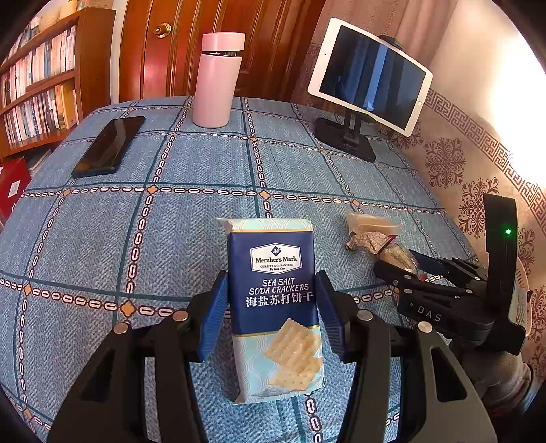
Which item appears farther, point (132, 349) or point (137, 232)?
point (137, 232)

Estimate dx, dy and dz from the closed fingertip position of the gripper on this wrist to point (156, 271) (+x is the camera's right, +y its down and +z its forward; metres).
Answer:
(-0.091, 0.003, 0.016)

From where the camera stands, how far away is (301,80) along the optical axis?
0.647 meters

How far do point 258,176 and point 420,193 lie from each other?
343 mm

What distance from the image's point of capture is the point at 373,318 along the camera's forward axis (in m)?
0.072

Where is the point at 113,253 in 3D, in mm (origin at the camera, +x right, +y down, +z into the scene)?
(-136, 26, 142)

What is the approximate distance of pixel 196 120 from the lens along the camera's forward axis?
302 millimetres

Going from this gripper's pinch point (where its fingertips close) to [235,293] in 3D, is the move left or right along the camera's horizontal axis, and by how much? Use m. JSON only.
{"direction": "left", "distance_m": 0.019}

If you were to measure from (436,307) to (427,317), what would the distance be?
1.1 cm

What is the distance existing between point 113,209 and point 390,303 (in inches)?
11.72

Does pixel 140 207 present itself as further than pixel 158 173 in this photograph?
No

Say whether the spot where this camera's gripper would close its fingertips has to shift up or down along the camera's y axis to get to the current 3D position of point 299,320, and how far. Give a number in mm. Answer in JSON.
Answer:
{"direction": "down", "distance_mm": 22}

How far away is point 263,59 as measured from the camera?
680mm

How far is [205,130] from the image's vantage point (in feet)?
0.994

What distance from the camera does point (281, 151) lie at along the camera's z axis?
305mm

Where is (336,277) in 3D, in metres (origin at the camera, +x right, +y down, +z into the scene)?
(0.061, 0.050, 0.185)

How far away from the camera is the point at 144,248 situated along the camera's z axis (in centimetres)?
15.5

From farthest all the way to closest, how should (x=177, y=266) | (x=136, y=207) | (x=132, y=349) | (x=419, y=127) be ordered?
(x=419, y=127) > (x=136, y=207) > (x=177, y=266) > (x=132, y=349)

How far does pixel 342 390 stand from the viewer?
116 millimetres

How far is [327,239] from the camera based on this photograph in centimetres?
21.3

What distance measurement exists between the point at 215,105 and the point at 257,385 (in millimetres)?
347

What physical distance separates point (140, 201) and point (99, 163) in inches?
4.12

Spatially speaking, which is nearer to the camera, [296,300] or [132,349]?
[132,349]

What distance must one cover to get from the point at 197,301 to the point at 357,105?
0.396m

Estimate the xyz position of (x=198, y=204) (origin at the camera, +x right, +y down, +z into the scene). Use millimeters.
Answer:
(-72, -19, 201)

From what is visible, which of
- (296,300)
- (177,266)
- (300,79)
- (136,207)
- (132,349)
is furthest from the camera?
(300,79)

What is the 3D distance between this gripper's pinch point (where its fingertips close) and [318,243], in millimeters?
90
